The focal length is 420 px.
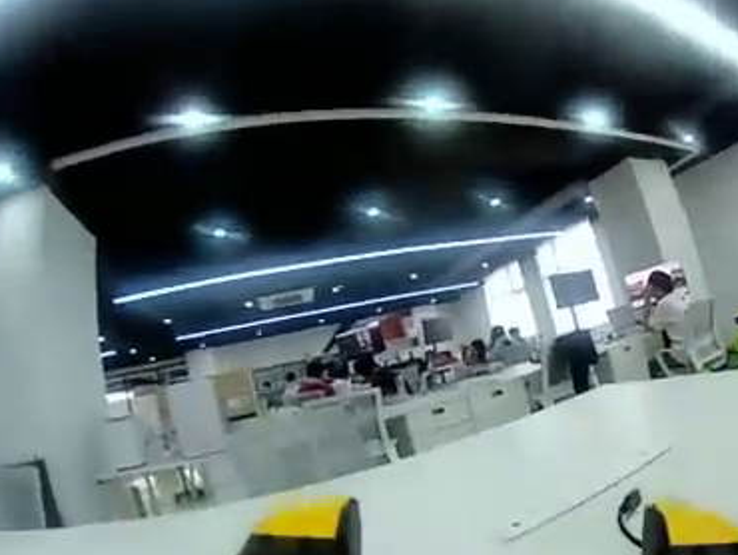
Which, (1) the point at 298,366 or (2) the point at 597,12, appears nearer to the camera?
(2) the point at 597,12

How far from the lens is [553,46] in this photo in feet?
8.228

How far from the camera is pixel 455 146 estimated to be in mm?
3850

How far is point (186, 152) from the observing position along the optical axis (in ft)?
10.526

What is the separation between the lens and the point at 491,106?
128.00 inches

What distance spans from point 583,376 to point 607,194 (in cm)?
287.5

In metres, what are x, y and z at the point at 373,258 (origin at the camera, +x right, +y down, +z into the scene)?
(0.063, -0.247, 5.568)

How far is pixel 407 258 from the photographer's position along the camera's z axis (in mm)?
5595

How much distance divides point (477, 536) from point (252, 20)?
262.4 centimetres

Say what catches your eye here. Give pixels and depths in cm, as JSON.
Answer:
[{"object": "flat white port strip", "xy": [581, 494], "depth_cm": 43.1}]

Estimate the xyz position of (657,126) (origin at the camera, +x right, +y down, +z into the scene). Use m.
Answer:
(2.918, -1.688, 3.489)

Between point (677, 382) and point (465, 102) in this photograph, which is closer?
point (677, 382)

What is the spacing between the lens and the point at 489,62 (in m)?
2.703

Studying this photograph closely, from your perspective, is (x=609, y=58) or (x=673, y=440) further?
(x=609, y=58)

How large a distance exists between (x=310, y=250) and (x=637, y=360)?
4.047 meters

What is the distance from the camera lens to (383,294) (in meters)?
5.914

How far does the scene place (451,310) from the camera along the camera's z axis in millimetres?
5785

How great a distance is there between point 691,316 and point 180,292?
5.761 m
